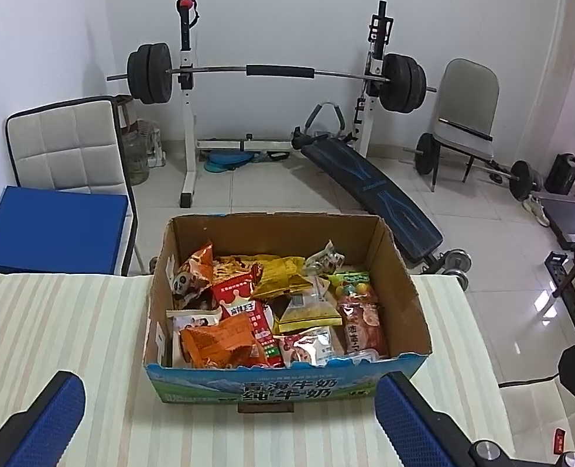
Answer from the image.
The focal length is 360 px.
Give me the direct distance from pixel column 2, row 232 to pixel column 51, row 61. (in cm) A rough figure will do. Somewhere around 76 cm.
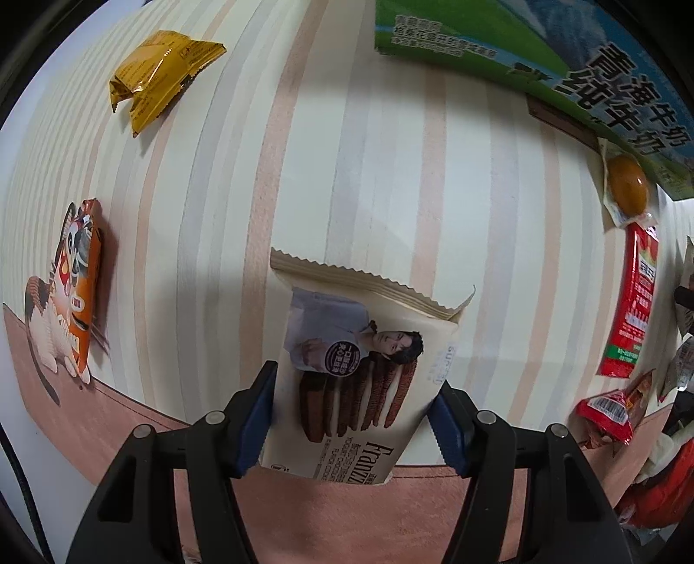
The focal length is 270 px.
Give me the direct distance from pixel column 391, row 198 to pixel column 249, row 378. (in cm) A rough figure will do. Somewhere around 13 cm.
